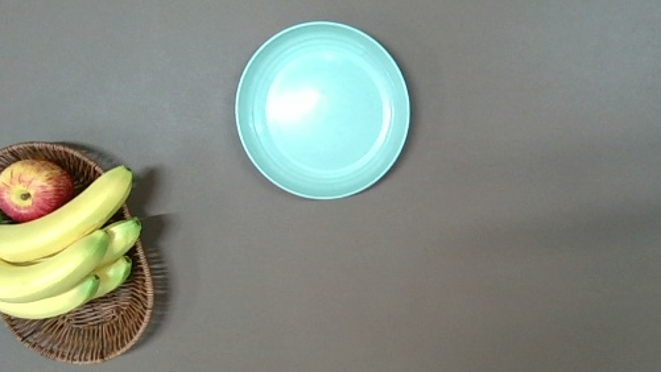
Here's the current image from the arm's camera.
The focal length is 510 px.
(1) Can you tell whether the plate @ <321, 102> is broader than 0.3m? Write 1 for yes and 0 for no.
Solution: 0
(2) Give me the range from the camera to the plate @ <321, 102>. Answer in a sentence.
Solution: Its depth is about 0.595m.
